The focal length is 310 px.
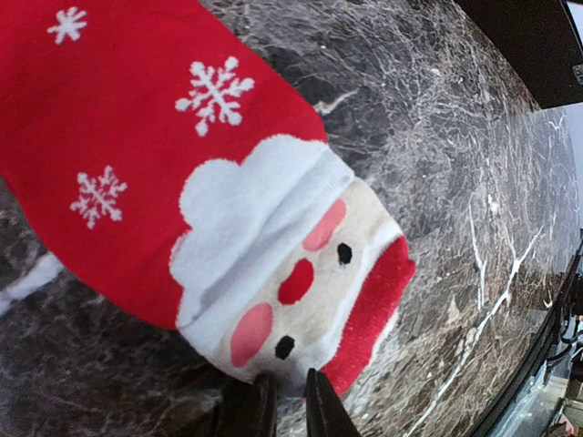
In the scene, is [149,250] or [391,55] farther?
[391,55]

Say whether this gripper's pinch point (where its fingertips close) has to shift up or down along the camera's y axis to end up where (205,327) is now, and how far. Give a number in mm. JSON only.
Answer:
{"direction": "up", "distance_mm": 23}

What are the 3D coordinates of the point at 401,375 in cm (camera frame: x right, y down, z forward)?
(5.6, 7.4, 12.9)

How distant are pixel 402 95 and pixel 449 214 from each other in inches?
2.55

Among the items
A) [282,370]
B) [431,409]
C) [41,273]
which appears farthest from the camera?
[431,409]

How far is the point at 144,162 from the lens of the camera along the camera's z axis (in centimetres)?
7.1

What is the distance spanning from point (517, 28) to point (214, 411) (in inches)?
12.39

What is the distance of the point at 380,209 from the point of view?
112 millimetres

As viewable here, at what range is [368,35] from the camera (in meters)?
0.121

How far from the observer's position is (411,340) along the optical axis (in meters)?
0.132

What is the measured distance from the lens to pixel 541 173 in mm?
246

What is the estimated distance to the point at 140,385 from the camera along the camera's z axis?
76 millimetres

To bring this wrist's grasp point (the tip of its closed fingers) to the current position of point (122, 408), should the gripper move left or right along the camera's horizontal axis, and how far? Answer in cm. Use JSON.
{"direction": "left", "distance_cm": 5.0}

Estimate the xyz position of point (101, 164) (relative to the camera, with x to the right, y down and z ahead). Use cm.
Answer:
(-4.4, -1.3, 6.6)

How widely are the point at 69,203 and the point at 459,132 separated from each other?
183 mm

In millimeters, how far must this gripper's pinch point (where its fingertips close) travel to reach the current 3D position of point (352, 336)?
26

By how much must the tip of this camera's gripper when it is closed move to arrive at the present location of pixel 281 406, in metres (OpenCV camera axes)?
(-0.003, 0.015, 0.008)

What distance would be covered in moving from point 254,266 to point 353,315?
4.0 cm

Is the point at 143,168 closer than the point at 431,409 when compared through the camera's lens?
Yes

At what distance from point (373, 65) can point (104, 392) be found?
0.515 ft

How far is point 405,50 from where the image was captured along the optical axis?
0.134 metres

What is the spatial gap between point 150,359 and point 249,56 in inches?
3.67

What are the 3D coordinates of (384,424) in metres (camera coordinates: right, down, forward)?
(0.049, 0.101, 0.126)

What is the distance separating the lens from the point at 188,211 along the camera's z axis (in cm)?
7.7

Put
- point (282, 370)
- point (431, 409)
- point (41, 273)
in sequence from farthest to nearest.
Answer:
point (431, 409)
point (282, 370)
point (41, 273)

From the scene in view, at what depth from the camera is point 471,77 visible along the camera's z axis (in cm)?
16.9
